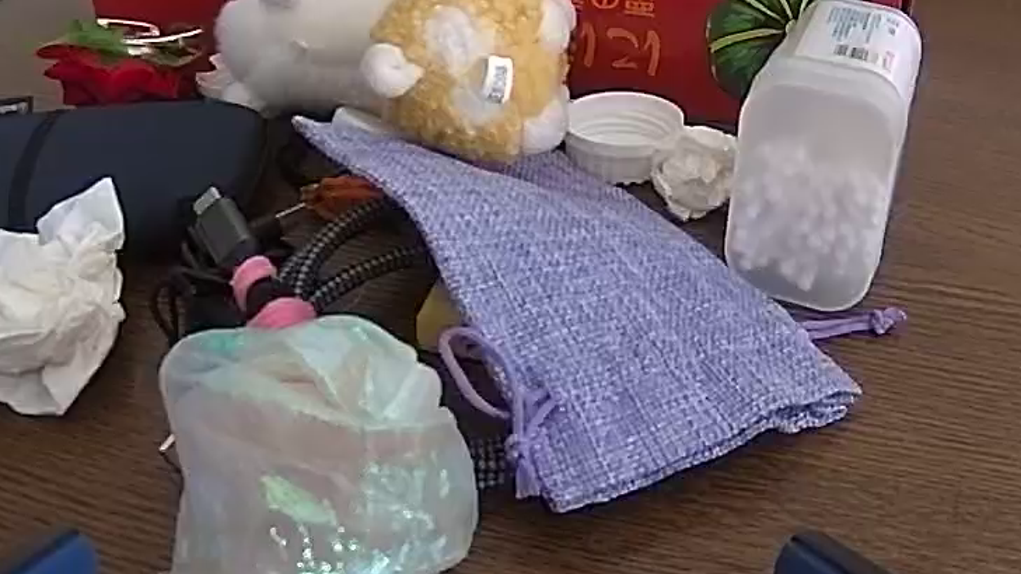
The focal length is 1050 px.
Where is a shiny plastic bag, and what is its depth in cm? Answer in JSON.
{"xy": [320, 486], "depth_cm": 17.3}
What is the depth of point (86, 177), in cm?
30.9
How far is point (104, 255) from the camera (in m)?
0.29
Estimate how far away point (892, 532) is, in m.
0.22
